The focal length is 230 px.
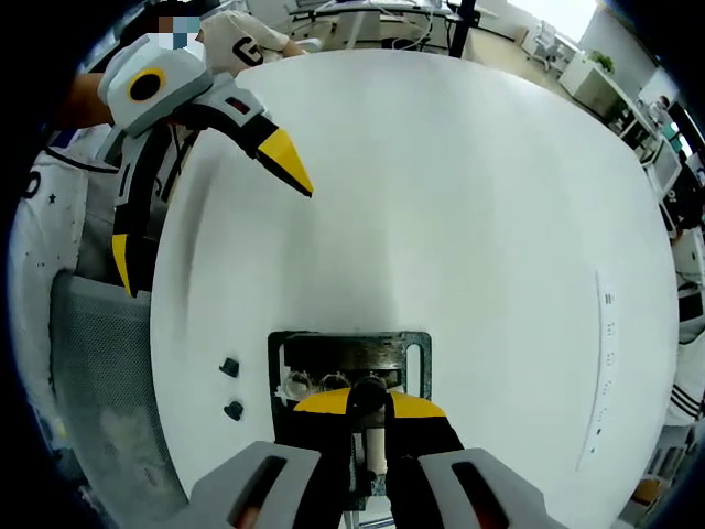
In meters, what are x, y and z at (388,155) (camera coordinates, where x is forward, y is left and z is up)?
(0.226, -0.027, 0.131)

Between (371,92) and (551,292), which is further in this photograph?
(371,92)

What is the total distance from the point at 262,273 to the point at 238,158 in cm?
16.2

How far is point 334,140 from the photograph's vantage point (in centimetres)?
23.3

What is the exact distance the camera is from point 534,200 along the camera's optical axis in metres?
0.21

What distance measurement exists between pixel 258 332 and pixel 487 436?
9.43 inches

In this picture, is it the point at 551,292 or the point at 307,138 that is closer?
the point at 551,292

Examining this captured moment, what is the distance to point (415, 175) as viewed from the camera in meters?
0.22

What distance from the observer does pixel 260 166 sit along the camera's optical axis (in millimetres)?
229

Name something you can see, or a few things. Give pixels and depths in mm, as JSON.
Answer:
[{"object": "dark stopper", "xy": [366, 392], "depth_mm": 107}]

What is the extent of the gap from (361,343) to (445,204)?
0.509ft

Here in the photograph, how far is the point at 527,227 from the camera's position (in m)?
0.20

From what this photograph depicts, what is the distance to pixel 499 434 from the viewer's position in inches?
6.40

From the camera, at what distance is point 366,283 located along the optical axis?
0.20 metres

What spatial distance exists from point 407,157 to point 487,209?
10.2cm

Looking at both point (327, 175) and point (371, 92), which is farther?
point (371, 92)

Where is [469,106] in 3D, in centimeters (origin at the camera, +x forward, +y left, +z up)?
(24.8, -15.7, 25.2)

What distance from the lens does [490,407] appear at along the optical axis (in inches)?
6.69
